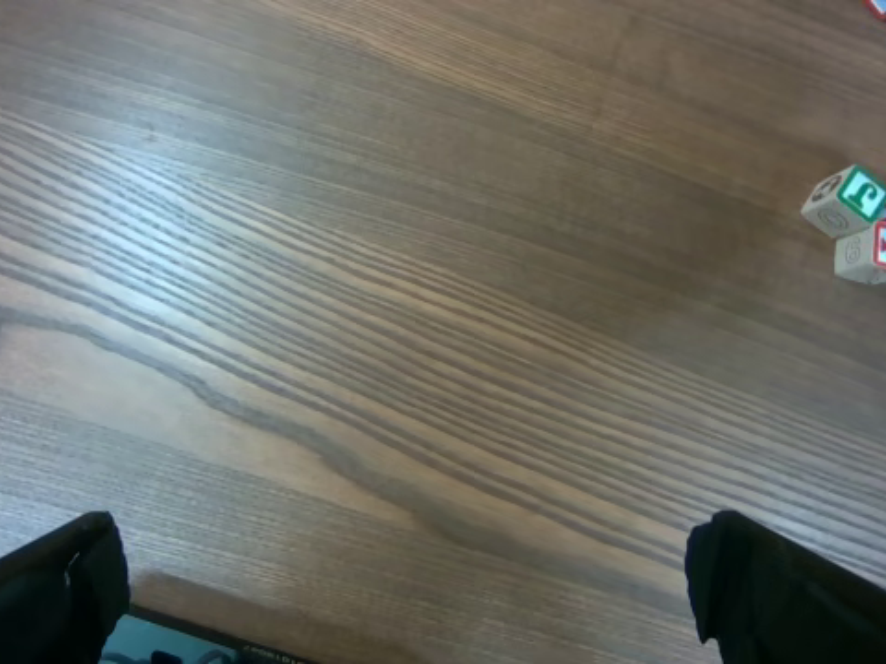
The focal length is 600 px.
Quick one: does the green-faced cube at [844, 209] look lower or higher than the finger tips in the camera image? higher
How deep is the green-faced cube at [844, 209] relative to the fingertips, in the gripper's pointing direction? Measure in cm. ~29.7 centimetres
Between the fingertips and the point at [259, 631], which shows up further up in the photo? the fingertips
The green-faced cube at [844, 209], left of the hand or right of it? right
